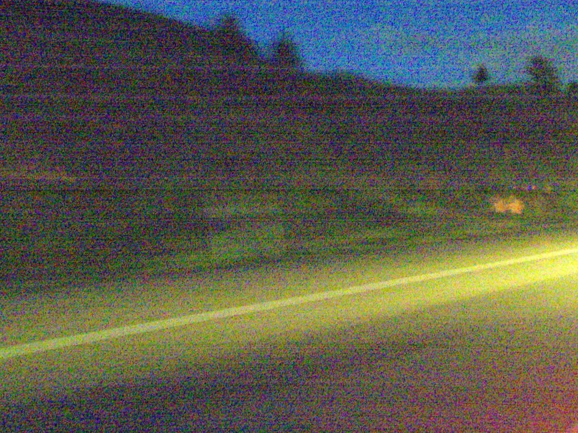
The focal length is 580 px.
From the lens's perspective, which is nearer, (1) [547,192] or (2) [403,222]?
(2) [403,222]

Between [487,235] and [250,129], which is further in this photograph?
[250,129]

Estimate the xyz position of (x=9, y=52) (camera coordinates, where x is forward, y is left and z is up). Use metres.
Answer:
(18.47, 9.01, 5.10)

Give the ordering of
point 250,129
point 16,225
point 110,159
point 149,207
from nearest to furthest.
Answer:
point 16,225
point 149,207
point 110,159
point 250,129

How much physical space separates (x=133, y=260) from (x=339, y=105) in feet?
53.5

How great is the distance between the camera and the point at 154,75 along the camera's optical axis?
2132 centimetres

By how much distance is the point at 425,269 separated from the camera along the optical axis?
9.52 m

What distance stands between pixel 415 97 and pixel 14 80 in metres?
21.7

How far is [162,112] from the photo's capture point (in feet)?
62.0

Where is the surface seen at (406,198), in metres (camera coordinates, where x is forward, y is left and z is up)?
(20.53, -4.12, 0.62)

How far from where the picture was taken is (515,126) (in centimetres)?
3502

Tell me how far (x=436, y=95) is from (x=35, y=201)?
1053 inches

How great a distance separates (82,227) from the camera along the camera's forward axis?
12.5m

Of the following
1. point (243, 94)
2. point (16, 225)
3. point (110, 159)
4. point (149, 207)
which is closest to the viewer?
point (16, 225)

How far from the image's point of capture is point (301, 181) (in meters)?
18.2

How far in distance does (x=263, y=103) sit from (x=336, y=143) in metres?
3.45

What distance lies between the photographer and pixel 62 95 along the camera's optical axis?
57.7 feet

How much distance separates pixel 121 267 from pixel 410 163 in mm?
15357

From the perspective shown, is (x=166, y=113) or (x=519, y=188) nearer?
(x=166, y=113)

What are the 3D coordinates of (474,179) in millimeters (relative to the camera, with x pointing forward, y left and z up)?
(24463, -7759, 1510)

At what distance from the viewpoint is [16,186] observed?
42.7 feet

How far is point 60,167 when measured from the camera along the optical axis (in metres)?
14.1

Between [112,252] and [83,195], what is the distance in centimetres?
277
